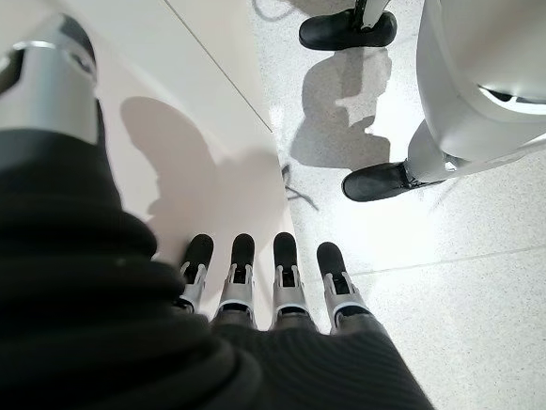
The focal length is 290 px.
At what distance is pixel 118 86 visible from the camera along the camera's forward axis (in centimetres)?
12.7

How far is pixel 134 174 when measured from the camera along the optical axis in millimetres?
127

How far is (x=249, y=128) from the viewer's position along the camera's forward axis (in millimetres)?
363

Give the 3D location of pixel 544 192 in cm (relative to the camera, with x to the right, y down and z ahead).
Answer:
(47.9, -2.5, 56.6)

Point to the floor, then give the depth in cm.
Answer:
(474, 294), 57.5 cm

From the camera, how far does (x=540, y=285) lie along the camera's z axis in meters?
0.567

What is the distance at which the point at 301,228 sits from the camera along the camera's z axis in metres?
0.603

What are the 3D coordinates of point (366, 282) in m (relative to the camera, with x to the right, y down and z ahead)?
(0.175, 0.145, 0.589)

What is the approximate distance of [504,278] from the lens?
572 mm

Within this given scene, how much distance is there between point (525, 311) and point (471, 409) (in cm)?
19.2

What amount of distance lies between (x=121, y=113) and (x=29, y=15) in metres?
0.043

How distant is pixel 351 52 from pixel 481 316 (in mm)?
545

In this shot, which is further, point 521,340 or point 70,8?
point 521,340

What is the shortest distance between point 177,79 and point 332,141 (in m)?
0.454

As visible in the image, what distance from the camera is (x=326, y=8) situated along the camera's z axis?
0.602 metres

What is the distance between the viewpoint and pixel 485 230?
576 mm

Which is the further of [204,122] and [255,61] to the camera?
[255,61]

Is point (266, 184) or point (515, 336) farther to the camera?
point (515, 336)
